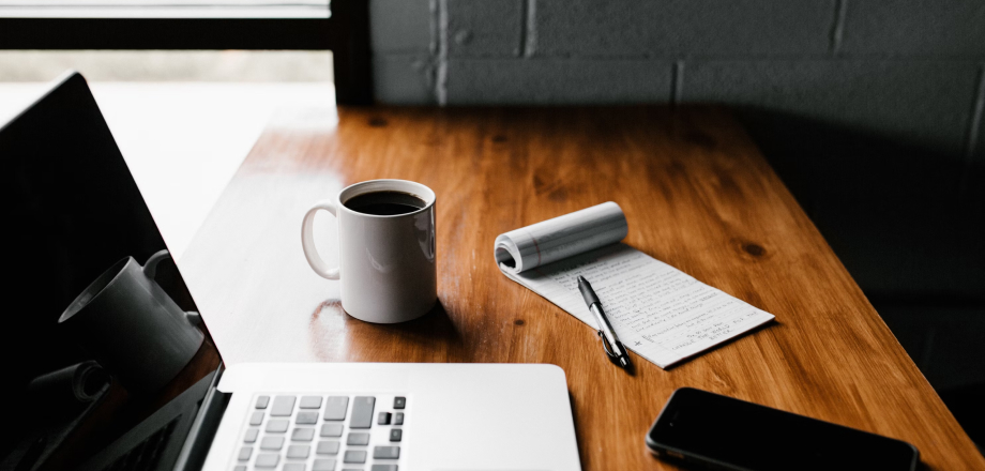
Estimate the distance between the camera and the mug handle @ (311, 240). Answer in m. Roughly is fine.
The camera is 0.86 metres from the mug handle @ (311, 240).
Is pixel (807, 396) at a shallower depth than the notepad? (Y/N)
Y
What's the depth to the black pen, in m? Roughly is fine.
Depth: 0.83 metres.
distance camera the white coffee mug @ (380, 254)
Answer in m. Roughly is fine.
Maybe 0.80 metres.
